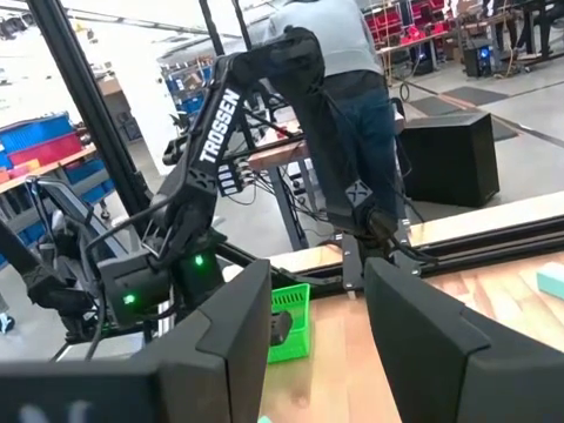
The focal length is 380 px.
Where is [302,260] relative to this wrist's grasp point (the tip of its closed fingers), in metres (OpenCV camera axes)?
(0.030, 0.082, 0.677)

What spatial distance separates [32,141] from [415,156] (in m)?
3.35

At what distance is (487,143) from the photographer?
2.32m

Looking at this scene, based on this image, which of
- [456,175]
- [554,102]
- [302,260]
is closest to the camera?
[302,260]

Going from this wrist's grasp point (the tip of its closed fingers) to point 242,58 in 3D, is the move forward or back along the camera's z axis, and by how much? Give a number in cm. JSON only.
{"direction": "forward", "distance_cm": 33.8}

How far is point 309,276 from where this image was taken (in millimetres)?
699

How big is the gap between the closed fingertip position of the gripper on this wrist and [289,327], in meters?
0.38

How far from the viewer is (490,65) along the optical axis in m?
5.34

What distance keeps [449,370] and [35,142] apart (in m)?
4.19

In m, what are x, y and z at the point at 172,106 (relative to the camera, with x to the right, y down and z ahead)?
(-1.460, -1.402, 5.070)

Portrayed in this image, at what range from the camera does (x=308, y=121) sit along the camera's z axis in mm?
529

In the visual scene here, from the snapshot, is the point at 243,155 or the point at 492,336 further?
the point at 243,155

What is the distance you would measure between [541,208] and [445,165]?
185.2 centimetres

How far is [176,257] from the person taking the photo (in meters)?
0.43

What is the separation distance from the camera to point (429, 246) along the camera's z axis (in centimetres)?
66.2

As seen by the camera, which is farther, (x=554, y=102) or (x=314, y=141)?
(x=554, y=102)

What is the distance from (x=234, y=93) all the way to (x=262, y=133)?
1712 mm

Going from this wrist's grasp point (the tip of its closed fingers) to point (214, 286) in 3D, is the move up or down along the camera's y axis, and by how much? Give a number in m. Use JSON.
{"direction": "down", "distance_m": 0.071}

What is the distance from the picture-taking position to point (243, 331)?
0.07 metres

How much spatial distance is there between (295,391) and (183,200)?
28.2 centimetres

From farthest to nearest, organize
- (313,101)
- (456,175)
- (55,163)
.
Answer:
(55,163), (456,175), (313,101)

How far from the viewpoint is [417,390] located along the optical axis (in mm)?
75

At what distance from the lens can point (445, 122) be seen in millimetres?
2394

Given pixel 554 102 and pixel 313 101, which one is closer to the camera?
pixel 313 101

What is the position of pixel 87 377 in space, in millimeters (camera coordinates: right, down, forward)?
(-17, 15, 34)

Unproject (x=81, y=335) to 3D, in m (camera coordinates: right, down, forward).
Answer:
(-0.396, 0.245, 0.757)

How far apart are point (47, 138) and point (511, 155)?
13.395 feet
